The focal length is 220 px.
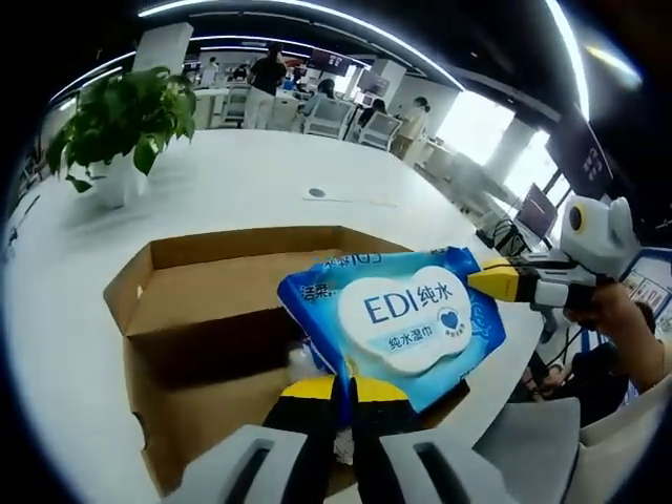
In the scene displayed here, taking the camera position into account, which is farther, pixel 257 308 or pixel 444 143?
pixel 444 143

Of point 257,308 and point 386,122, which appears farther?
point 386,122

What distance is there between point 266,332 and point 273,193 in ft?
1.161

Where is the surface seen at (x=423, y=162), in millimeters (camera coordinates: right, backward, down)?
(1647, -4116, -2408)

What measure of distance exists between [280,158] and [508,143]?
15.597ft

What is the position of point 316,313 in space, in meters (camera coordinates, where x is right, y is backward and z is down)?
(-0.017, -0.119, 0.021)

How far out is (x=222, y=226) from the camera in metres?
0.334

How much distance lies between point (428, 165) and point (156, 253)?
4976mm

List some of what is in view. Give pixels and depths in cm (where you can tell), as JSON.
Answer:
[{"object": "open cardboard shoe box", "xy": [214, 285], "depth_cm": 20.6}, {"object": "blue wet-wipe pack", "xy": [404, 315], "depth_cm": 13.2}, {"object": "potted plant", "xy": [114, 122]}]

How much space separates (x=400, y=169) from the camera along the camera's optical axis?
941 mm

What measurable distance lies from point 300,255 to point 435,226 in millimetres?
470

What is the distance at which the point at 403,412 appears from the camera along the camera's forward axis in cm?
7.3

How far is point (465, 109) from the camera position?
3401 mm

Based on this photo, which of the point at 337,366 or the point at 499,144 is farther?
the point at 499,144

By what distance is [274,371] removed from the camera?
220 millimetres

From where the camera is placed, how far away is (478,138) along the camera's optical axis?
3.425 meters

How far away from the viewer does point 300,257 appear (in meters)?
0.313

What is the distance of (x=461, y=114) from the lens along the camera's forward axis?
3.522m
